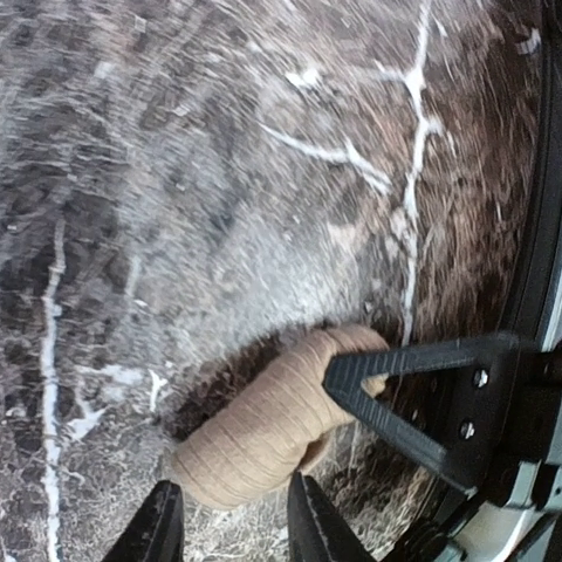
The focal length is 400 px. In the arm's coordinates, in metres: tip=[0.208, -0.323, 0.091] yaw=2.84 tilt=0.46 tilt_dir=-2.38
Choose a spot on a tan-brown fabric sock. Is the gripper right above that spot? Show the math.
Tan-brown fabric sock: at (272, 432)
Where the gripper would land: (199, 419)
Gap right in the picture: about 0.024 m
Gap up in the picture: about -0.003 m
Picture right, in the arm's axes = (cos(yaw), sin(yaw)) = (cos(2.84), sin(2.84)) = (-0.955, 0.297)
Picture up, in the arm's axes = (-sin(yaw), cos(yaw)) = (-0.297, -0.955)
Move = gap right * picture right + gap up * picture up = 0.024 * (-0.955, 0.297) + (-0.003) * (-0.297, -0.955) = (-0.022, 0.010) m
Goal = tip + move = (0.208, -0.323) + (-0.022, 0.010) = (0.186, -0.313) m
Distance to move = sqrt((-0.022)^2 + 0.010^2) = 0.024 m
Lined up (within 0.02 m)? 0.024 >= 0.02, so no
